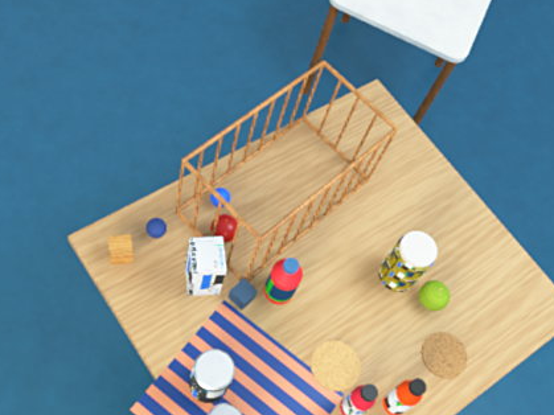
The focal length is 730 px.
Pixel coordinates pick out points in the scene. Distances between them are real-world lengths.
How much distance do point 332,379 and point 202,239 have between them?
0.376 m

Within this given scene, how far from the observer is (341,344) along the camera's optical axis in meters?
1.471

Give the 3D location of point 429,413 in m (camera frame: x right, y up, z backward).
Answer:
(0.299, -0.405, -1.442)

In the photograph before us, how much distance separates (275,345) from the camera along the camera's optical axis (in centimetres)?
144.9

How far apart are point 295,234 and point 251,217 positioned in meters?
0.108

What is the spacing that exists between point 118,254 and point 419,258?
59.2cm

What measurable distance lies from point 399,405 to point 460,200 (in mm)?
541

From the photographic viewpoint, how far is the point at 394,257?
1464 millimetres

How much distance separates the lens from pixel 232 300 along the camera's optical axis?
1.472 metres

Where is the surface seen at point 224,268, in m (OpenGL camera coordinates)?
(-0.099, -0.115, -1.367)

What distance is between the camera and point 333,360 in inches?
57.18

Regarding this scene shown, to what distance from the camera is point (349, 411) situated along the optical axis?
1.374m

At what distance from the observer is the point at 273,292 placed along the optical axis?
4.759ft

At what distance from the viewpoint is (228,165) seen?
1572 mm

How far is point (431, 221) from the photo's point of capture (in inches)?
64.93

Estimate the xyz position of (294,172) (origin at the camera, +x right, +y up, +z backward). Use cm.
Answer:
(3.9, 7.9, -164.4)
